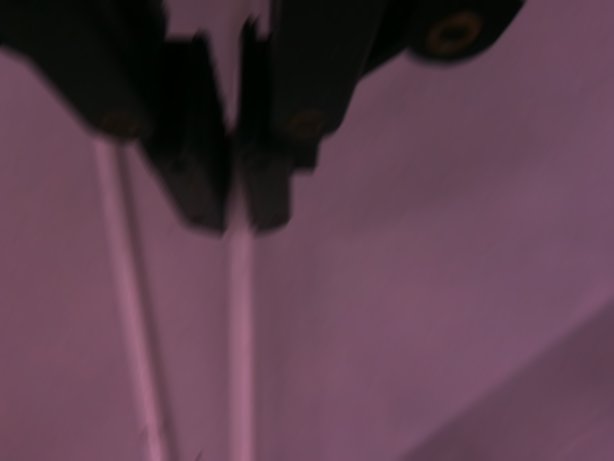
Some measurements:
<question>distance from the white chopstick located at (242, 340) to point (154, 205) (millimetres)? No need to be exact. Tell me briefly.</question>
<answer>About 47 mm apart.</answer>
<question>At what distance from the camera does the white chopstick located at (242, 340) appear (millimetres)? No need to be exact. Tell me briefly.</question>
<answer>122 mm or so.</answer>
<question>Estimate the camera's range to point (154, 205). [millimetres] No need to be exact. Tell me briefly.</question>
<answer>It's about 129 mm away.</answer>
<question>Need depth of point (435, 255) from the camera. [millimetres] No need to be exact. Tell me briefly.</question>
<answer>Point (435, 255) sits about 124 mm away.</answer>
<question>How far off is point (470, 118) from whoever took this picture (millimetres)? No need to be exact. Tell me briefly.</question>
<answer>119 mm.</answer>
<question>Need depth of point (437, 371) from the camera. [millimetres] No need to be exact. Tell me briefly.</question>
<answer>Maybe 128 mm.</answer>
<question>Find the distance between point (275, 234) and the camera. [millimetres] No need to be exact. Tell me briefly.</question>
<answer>127 mm.</answer>
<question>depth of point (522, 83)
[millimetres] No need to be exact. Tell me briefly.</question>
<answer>It's roughly 117 mm from the lens.</answer>
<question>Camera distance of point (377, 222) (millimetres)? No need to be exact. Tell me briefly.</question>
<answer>That's 124 mm.</answer>
